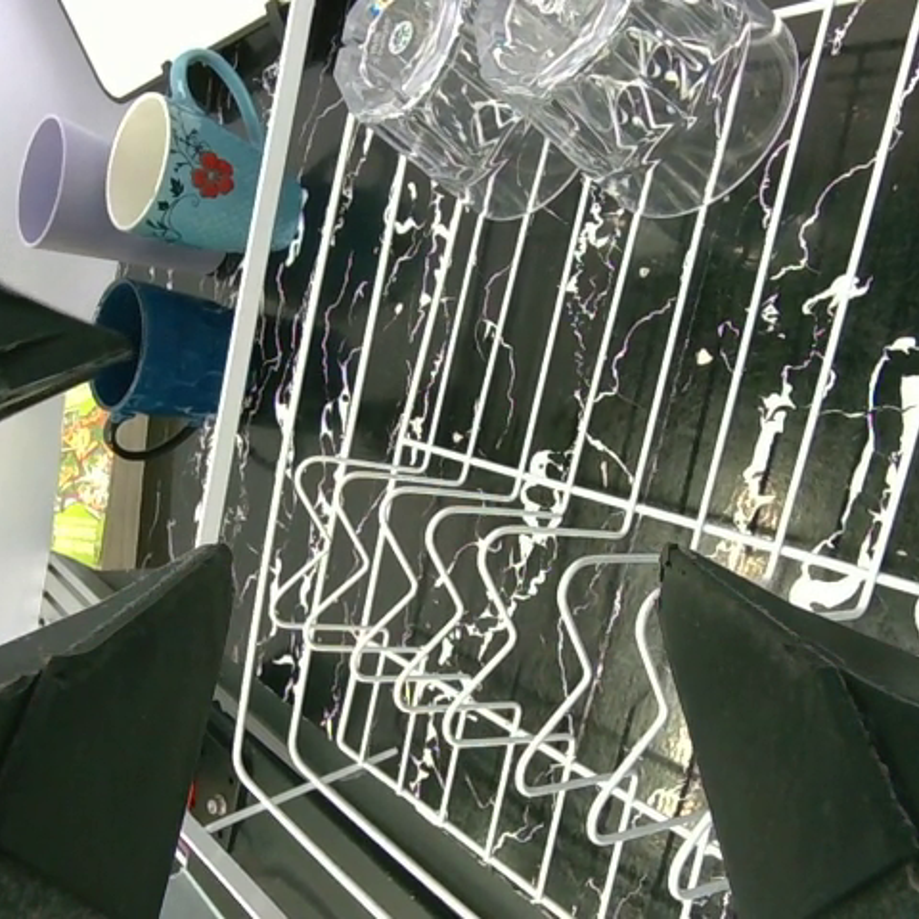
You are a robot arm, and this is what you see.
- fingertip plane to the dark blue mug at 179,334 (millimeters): 299
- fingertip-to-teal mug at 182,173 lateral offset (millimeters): left: 148
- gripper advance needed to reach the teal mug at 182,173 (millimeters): 322
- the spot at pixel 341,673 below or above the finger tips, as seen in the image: below
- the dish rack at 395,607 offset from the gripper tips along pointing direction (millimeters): 126
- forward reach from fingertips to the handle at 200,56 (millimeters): 411
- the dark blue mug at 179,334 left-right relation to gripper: left
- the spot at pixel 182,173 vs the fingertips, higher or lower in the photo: higher
